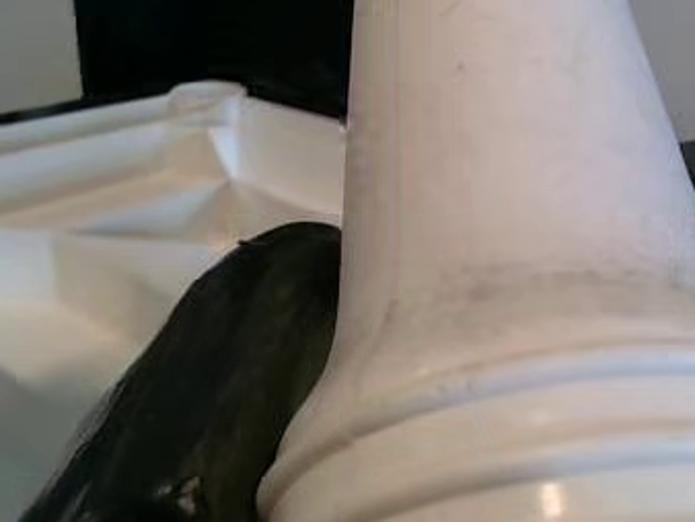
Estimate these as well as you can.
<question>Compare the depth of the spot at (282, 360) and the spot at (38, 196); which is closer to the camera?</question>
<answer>spot at (282, 360)</answer>
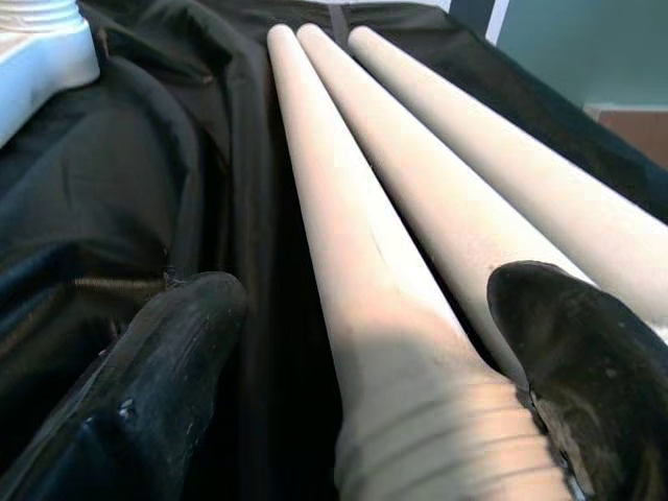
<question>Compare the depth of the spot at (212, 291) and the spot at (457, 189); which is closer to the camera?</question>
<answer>spot at (212, 291)</answer>
